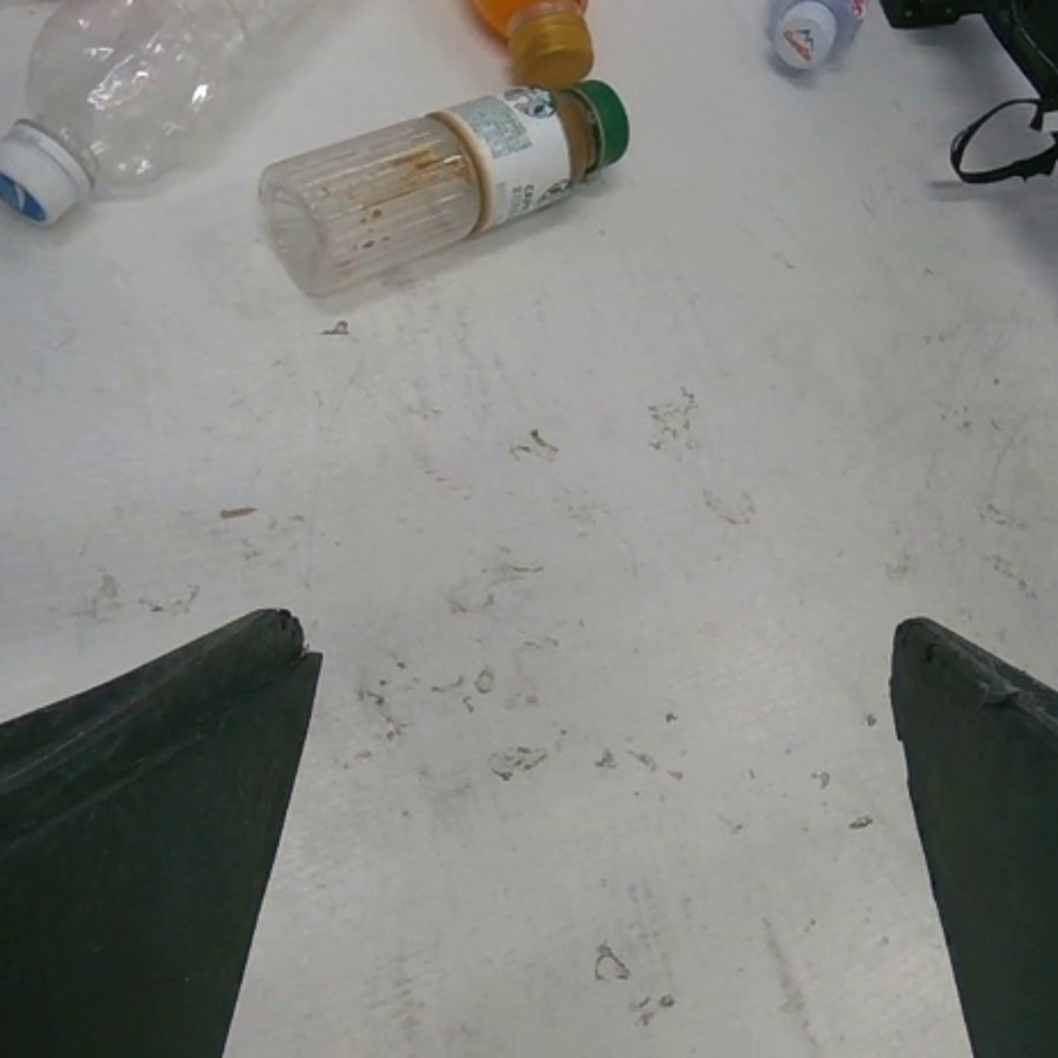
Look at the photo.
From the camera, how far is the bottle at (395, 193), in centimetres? About 39.4 centimetres.
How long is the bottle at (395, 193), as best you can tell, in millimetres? About 172 millimetres.
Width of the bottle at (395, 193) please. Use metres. About 0.049 metres.
